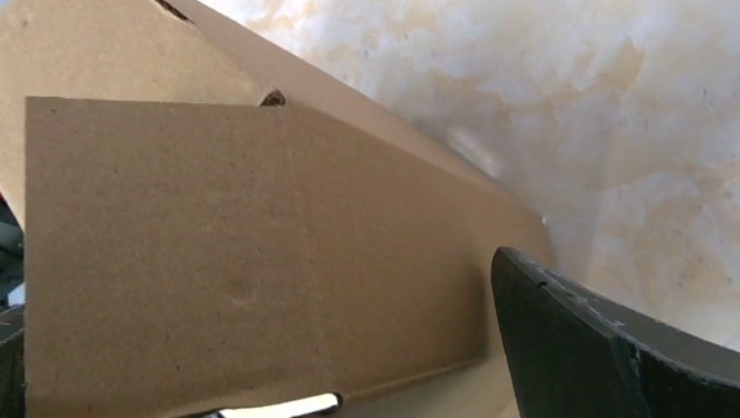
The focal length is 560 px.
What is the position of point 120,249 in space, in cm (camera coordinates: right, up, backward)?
(-3.5, -0.6, -7.8)

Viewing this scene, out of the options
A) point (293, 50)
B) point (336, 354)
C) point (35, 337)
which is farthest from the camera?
point (293, 50)

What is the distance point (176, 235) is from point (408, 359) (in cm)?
5.1

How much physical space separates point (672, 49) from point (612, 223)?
0.229 feet

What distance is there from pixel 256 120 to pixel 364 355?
0.144 ft

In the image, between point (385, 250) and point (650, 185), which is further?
point (650, 185)

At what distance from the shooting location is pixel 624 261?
22.4 centimetres

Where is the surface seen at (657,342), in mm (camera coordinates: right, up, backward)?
(44, -20, -89)

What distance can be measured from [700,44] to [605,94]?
3.7 centimetres

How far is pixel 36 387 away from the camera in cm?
6.6

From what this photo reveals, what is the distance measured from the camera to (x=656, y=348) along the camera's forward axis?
0.280 ft

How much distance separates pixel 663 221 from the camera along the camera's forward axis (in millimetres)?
215

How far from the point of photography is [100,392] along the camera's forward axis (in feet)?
0.225

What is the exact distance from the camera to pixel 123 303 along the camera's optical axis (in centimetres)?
7.5

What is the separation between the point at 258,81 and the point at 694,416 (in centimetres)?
8.4

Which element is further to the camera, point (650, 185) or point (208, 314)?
point (650, 185)

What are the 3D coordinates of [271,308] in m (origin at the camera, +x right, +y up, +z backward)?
(-0.015, -0.015, -0.085)

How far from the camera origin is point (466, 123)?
270mm

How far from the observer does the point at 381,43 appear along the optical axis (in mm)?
305

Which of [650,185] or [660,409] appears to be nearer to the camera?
[660,409]

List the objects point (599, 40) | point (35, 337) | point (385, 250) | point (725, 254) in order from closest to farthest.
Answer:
1. point (35, 337)
2. point (385, 250)
3. point (725, 254)
4. point (599, 40)

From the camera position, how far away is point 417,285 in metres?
0.119
